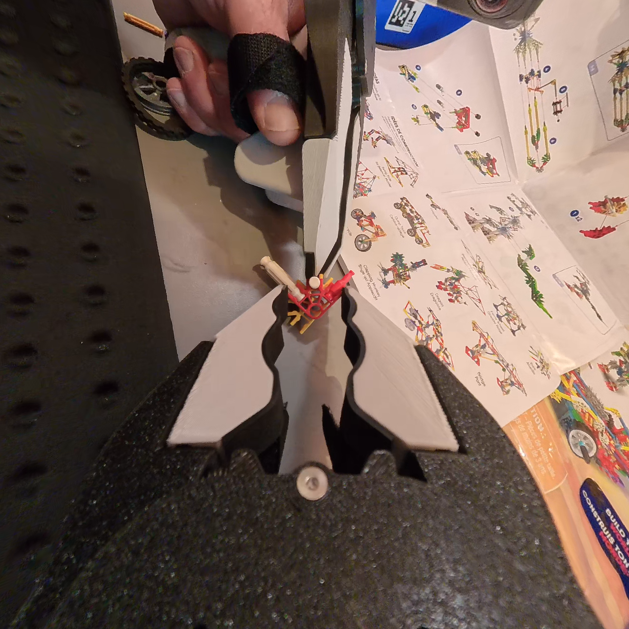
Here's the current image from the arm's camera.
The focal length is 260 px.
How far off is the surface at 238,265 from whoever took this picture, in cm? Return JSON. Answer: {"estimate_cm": 16.5}
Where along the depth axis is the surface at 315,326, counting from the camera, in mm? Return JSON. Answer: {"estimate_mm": 170}
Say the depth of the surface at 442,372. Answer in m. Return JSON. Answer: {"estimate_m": 0.082}
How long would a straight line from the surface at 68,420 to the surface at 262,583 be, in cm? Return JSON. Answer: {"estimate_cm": 10.4}
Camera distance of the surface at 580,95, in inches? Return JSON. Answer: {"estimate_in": 11.4}
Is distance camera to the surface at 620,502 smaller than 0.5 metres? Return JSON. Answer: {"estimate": true}
